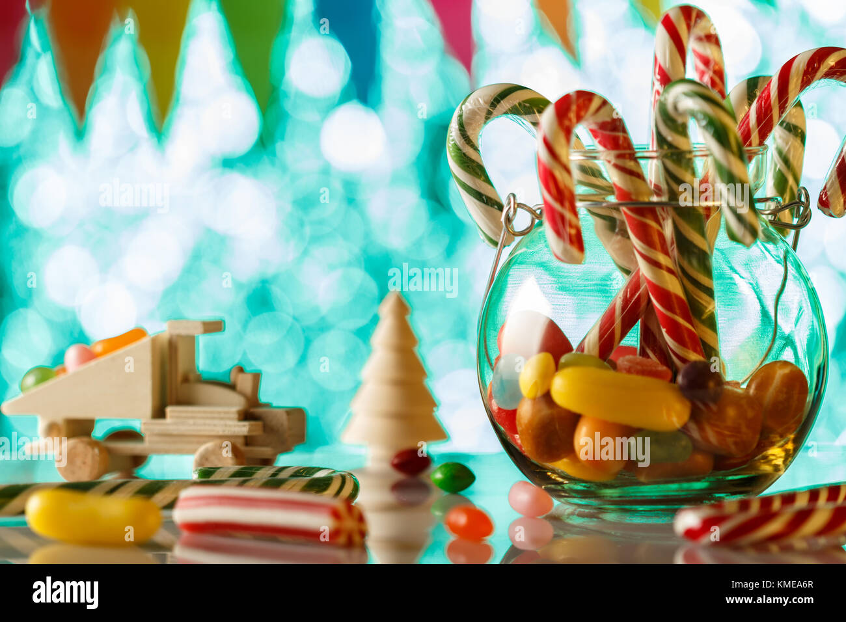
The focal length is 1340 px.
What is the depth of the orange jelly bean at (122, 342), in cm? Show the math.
Opposite edges: (92, 351), (147, 332)
Physical size ≈ 2.4 cm
Apparent size = √((147 − 92)² + (351 − 332)²) = 58 px
Depth = focal length × physical size / apparent size = 1340 × 2.4 / 58 = 55.4 cm
